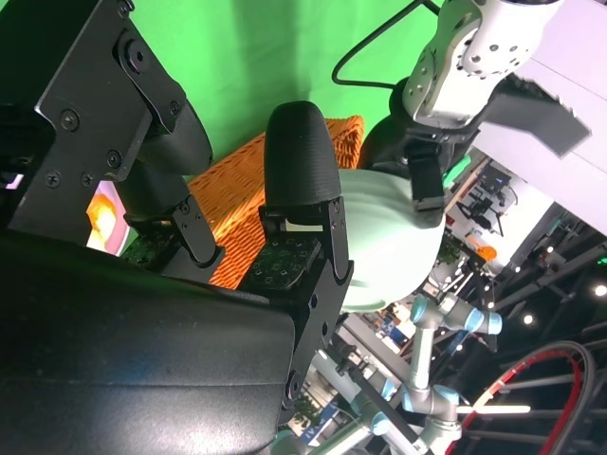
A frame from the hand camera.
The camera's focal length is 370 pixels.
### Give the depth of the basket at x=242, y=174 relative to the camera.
0.39 metres

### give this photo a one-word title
robotics

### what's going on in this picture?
a black robot gripper is in front of an orange woven basket and a pale round dish on a green surface, with another robot hand nearby and more robot arms in the background.

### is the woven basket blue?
no, it's orange

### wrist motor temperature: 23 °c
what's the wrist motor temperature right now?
the wrist motor is at 23 °c.

